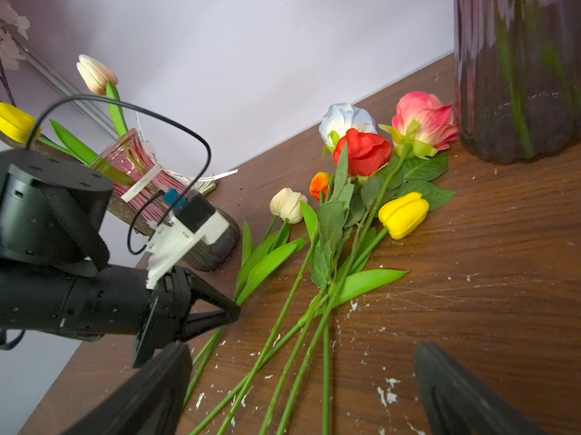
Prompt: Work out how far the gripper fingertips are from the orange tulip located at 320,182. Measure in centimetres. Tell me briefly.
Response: My estimate: 25.6 cm.

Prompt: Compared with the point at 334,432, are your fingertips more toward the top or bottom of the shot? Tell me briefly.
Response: The fingertips are nearer the top of the shot than the point at 334,432.

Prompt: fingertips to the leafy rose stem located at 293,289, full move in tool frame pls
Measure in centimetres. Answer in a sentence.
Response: Go 0.2 cm right, 8.9 cm down and 13.6 cm forward.

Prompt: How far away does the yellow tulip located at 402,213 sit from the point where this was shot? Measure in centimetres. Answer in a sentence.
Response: It's roughly 22.3 cm from the lens.

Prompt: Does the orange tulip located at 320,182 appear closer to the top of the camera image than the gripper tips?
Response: Yes.

